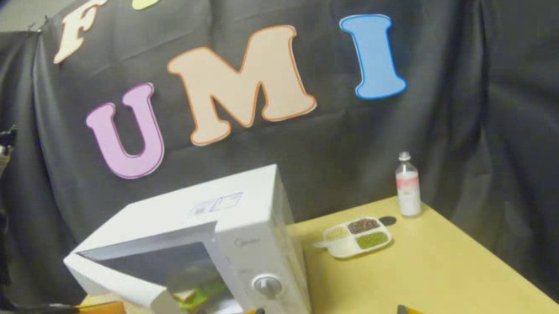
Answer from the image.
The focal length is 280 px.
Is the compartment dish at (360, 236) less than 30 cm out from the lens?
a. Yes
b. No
b.
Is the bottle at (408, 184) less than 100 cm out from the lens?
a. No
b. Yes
b.
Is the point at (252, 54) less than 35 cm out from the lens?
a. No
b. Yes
a.
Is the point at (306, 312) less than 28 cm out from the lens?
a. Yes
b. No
b.
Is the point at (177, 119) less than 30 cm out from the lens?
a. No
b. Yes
a.
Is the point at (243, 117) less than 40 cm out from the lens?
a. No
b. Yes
a.
